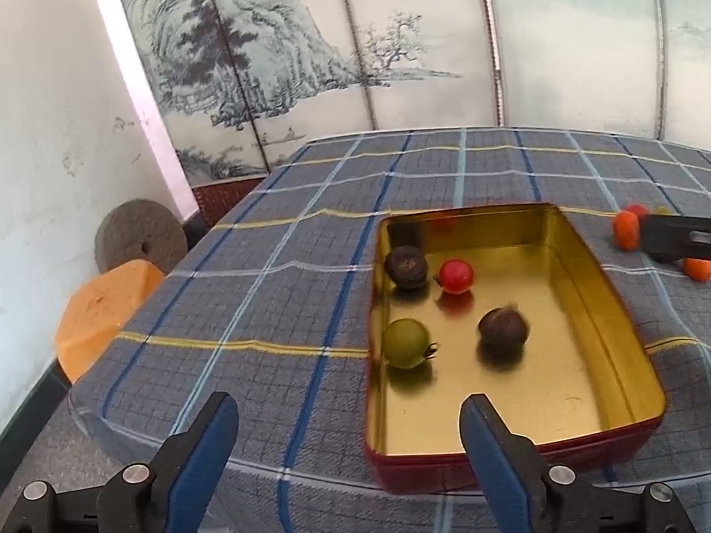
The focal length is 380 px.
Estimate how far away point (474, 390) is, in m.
0.247
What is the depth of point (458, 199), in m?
0.446
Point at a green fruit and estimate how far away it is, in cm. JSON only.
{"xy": [405, 343], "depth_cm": 25.5}
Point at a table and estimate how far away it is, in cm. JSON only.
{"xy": [285, 264], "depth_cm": 41.6}
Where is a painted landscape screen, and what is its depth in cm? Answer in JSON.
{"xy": [407, 19], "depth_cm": 88.8}
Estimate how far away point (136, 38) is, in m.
1.191
